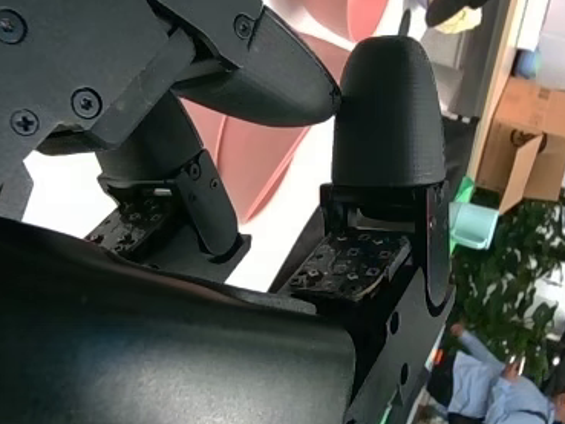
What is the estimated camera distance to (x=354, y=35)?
0.47 m

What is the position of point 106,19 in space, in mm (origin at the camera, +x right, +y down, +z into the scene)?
(-22, -25, 81)

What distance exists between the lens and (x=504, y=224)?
359.8 centimetres

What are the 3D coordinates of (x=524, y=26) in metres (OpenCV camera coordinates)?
(0.748, -0.576, 1.770)

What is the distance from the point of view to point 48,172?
0.950 ft

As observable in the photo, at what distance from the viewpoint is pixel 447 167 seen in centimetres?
107.2

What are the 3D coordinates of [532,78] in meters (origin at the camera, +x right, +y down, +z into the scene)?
(0.871, -0.467, 2.002)

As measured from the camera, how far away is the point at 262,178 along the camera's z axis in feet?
1.22

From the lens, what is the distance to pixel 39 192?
0.29m

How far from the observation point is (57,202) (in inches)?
11.90

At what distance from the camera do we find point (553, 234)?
12.313 ft

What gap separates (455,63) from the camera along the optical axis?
177.0 cm
